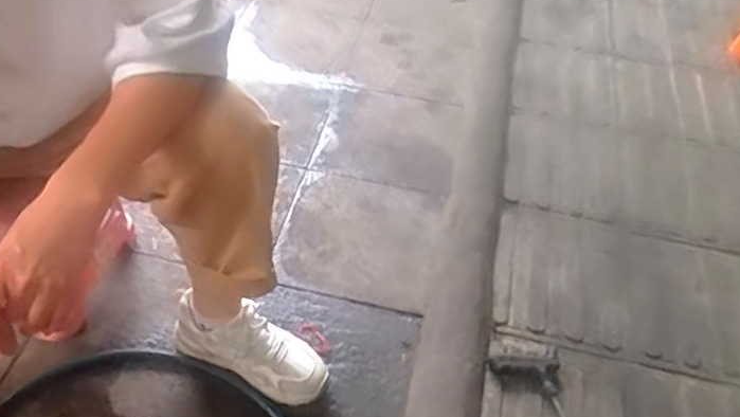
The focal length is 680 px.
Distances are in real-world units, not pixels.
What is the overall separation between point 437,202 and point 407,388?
1.276 feet

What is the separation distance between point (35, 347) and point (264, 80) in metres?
0.764

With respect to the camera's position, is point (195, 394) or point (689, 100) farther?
point (689, 100)

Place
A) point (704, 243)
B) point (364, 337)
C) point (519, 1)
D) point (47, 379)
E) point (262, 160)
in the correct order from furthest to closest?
point (519, 1)
point (704, 243)
point (364, 337)
point (47, 379)
point (262, 160)

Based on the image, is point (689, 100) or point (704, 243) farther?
point (689, 100)

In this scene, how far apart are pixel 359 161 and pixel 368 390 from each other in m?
0.498

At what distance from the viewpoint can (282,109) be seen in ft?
4.601

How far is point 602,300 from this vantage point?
111.3cm

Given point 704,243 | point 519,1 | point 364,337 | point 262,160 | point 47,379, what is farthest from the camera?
point 519,1

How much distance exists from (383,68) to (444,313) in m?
0.678

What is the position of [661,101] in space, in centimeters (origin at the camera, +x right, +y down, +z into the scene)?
(59.0, -21.3, 148.6)

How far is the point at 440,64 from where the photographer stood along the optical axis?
5.093 ft

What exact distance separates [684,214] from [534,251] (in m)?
0.297

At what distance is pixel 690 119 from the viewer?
1.440 m

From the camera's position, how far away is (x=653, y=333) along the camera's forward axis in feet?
3.517

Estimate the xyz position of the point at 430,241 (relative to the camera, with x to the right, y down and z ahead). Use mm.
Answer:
(98, 58, 1156)

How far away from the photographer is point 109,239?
0.998 metres

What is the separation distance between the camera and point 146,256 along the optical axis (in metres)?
1.084

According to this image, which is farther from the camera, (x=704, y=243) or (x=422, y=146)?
(x=422, y=146)

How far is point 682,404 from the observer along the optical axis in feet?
3.239

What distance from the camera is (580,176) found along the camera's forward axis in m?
1.319

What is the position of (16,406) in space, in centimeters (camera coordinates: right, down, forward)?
(-46.6, 26.0, 84.3)

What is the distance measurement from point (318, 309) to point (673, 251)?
611 millimetres
